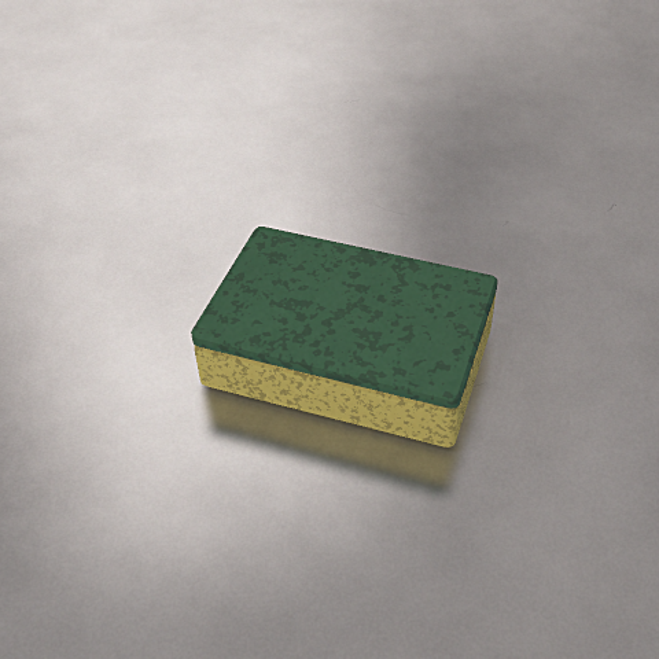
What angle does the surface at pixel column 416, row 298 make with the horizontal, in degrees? 0°.
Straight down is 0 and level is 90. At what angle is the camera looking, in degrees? 44°.
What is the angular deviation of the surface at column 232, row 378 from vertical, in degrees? 0°.
